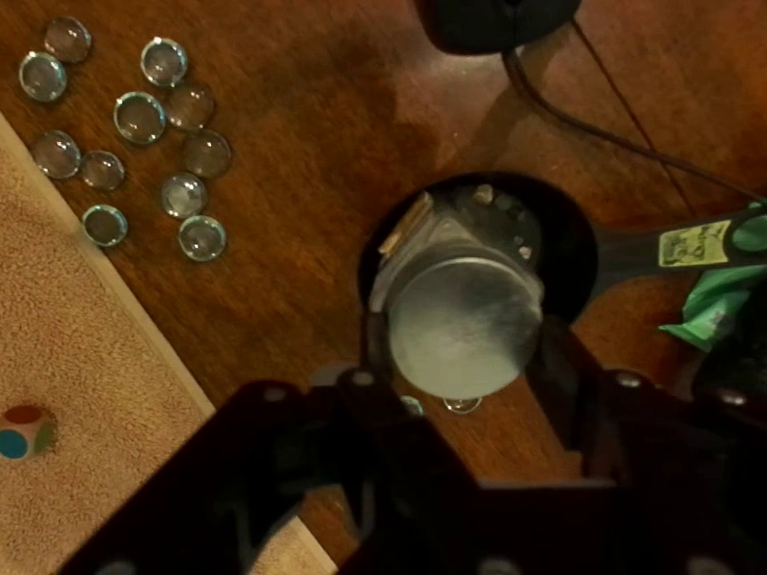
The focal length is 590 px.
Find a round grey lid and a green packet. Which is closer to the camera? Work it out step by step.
Round grey lid: pixel (464, 296), depth ≈ 15.9 cm
Green packet: pixel (724, 286), depth ≈ 25.7 cm
Compare the depths: 15.9 < 25.7
Closer to the camera: round grey lid
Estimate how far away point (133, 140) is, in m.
0.248
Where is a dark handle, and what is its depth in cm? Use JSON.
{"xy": [692, 246], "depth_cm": 22.4}
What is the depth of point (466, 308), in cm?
16.0
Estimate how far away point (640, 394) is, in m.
0.121
